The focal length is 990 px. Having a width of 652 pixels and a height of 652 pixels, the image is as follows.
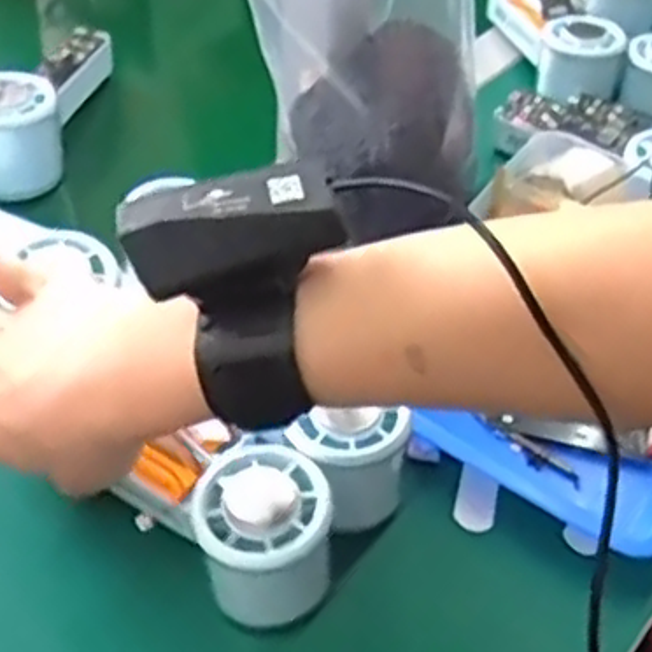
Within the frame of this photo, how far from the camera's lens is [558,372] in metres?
0.309

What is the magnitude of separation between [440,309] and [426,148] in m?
0.243

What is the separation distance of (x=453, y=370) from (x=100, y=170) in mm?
744

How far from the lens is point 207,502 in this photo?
0.419m

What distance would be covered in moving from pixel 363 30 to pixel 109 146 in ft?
1.587

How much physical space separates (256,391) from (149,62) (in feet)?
2.222

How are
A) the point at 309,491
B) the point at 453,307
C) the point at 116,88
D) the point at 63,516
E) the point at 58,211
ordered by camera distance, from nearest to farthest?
1. the point at 453,307
2. the point at 309,491
3. the point at 63,516
4. the point at 58,211
5. the point at 116,88

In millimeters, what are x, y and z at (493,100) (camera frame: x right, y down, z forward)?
(132, -178, 771)

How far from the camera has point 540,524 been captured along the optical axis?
477mm

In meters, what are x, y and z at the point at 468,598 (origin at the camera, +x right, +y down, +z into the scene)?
(0.069, 0.132, 0.487)

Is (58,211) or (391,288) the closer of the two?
(391,288)

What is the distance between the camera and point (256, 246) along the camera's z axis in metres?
0.326

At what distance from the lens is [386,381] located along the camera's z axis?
0.329 meters

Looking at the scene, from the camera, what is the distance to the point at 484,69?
774 mm

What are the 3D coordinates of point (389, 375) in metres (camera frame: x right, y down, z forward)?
(0.021, 0.016, 0.328)

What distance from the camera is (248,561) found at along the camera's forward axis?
40.1cm

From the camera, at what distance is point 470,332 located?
31.1cm

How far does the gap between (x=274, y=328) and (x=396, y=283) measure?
45 millimetres

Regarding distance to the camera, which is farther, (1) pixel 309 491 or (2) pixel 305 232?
(1) pixel 309 491

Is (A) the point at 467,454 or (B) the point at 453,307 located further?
(A) the point at 467,454

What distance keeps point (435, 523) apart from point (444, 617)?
45mm

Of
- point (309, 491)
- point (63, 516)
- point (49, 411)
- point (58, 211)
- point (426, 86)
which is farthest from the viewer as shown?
point (58, 211)

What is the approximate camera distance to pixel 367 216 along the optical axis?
1.784 ft
